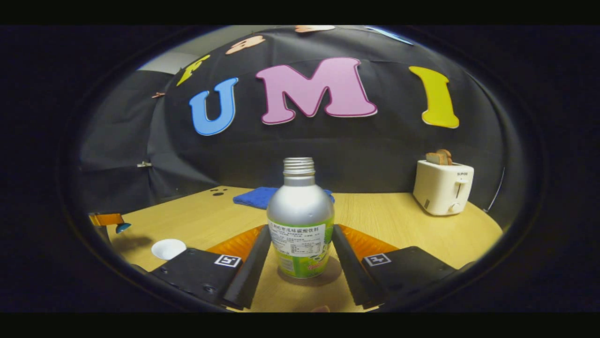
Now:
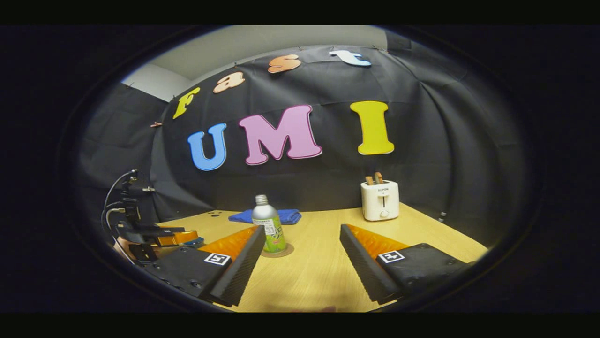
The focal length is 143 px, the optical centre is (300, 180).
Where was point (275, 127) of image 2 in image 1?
[309, 77]
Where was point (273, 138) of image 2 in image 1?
[305, 90]
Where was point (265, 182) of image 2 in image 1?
[288, 149]
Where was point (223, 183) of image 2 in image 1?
[230, 150]
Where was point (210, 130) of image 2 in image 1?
[216, 87]
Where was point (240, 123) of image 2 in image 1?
[257, 75]
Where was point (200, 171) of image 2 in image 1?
[201, 136]
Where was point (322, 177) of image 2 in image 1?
[371, 148]
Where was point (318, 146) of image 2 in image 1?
[372, 103]
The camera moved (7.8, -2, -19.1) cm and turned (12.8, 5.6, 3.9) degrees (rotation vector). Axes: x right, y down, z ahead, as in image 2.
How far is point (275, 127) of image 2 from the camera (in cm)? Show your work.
In image 1: (309, 77)
Lens distortion: too large to triangulate
Depth by eye ≈ 57.7 cm
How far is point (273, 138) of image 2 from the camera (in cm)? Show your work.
In image 1: (305, 90)
Lens distortion: too large to triangulate
Depth by eye ≈ 59.2 cm
